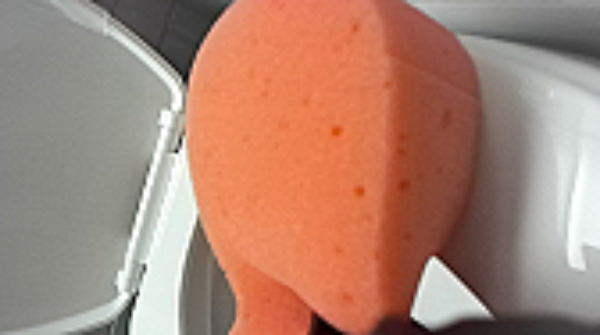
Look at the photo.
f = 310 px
The raised lid @ column 73, row 162 is how far from the camera? Tell me briefly.
=> Estimated at 0.317 metres.
Point column 144, row 304 is how far from the camera? Tell me briefly.
=> Estimated at 0.330 metres.
Point column 44, row 179 is how far from the camera? Tell me briefly.
=> Estimated at 0.310 metres.
Point column 62, row 244 is how far from the camera? Tell me briefly.
=> Estimated at 0.323 metres.
Point column 66, row 297 is how far from the camera? Tell me briefly.
=> Estimated at 0.328 metres.
Point column 83, row 130 is how far from the camera? Tell me briefly.
=> Estimated at 0.315 metres.
How far back from the lens is point column 26, row 276? Tell me briefly.
=> That's 0.312 metres.
How far does point column 101, row 73 lie from the point of view of this shot? Tell me briefly.
=> That's 0.309 metres.
